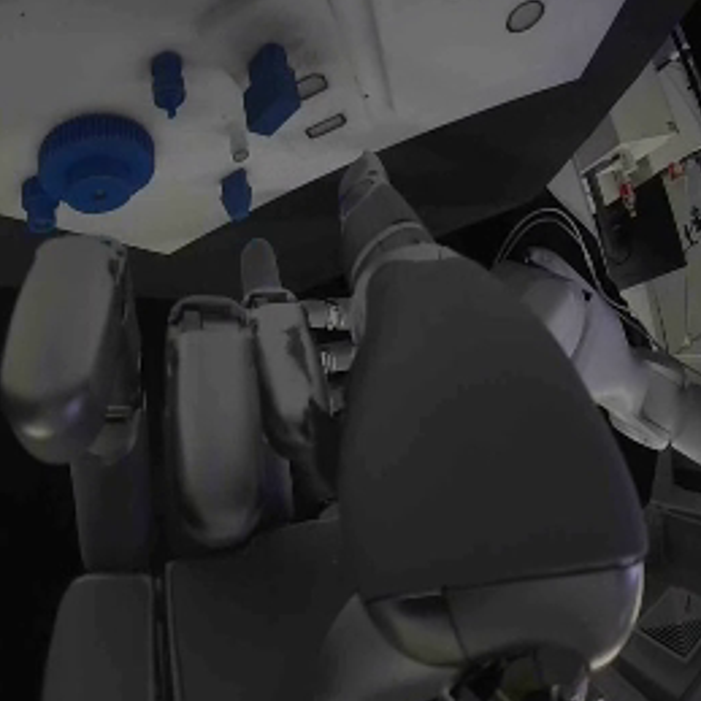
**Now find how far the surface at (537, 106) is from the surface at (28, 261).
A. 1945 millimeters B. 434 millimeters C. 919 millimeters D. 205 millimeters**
B

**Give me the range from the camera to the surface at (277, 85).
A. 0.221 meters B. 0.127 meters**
B

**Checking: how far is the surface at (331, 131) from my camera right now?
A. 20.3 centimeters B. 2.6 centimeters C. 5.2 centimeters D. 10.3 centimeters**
A

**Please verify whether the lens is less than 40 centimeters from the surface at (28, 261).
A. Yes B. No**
A

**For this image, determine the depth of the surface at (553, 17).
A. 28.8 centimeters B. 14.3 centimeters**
B

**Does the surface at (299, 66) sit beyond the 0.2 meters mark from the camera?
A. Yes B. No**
B

